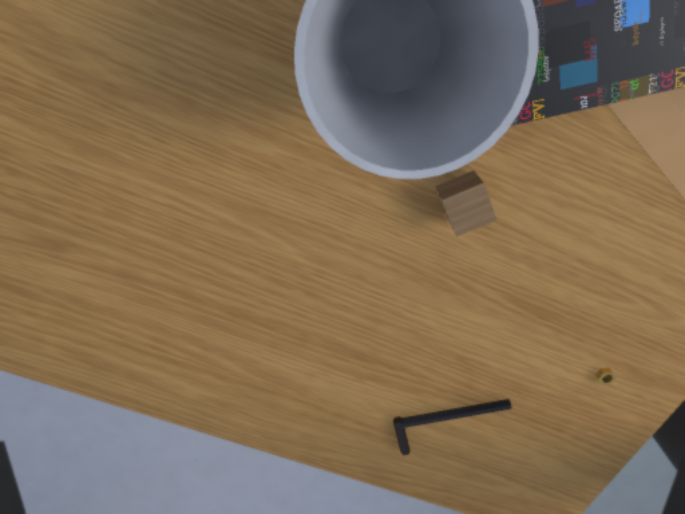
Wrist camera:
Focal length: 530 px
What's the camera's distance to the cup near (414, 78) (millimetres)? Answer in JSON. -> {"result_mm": 256}
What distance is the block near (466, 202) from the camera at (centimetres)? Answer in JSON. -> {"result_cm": 26.5}
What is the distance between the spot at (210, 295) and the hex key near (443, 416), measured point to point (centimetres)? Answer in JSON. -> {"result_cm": 16.8}
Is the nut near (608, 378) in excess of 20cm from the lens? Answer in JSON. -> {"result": true}
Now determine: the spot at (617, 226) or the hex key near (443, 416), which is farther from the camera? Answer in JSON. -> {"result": "hex key near (443, 416)"}
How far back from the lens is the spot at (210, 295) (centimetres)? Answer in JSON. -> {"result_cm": 31.2}
